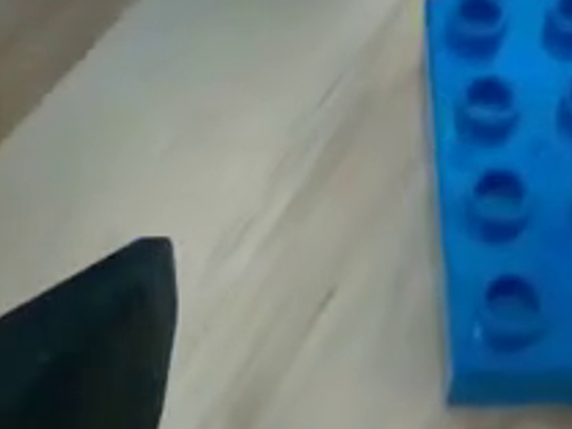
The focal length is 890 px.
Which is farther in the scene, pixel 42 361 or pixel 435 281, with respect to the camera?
pixel 435 281

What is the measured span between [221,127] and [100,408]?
0.272 feet

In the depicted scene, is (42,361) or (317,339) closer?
(42,361)

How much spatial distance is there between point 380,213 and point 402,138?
0.049 ft

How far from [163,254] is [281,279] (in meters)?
0.045

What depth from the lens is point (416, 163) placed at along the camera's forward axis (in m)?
0.153

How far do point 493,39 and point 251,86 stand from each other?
0.156 feet

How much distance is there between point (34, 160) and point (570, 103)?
9.2cm

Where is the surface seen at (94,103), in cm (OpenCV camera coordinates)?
(-3.5, -2.1, 16.5)

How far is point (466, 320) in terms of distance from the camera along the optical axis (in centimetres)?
12.1

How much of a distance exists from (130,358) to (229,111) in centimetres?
7.7

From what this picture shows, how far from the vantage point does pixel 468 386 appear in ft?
0.406

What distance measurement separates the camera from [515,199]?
126 millimetres

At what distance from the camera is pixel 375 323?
0.465 feet

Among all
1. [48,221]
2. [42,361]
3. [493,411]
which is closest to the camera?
[42,361]

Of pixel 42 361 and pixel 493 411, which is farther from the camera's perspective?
pixel 493 411

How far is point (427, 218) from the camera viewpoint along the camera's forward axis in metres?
0.149

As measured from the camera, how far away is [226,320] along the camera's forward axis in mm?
144

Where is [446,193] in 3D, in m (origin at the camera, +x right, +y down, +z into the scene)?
(0.024, -0.003, 0.129)

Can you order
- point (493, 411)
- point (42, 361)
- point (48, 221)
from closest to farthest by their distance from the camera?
point (42, 361)
point (493, 411)
point (48, 221)

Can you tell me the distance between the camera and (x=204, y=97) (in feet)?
0.536

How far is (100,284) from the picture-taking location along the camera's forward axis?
0.303 feet

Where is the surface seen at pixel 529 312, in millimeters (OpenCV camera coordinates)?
(33, 13, 119)
